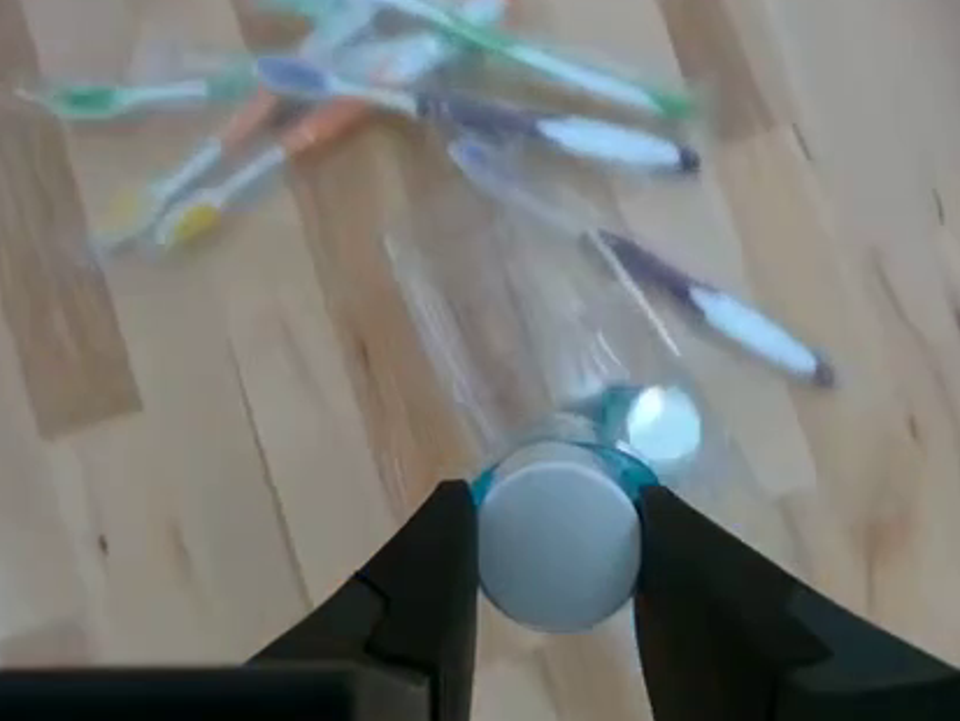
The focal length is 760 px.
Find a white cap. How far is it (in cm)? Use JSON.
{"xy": [561, 526], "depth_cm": 9.6}
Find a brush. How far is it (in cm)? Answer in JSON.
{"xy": [726, 315], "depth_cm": 31.1}
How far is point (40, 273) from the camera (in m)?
0.323
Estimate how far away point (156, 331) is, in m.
0.322
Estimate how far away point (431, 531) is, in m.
0.087
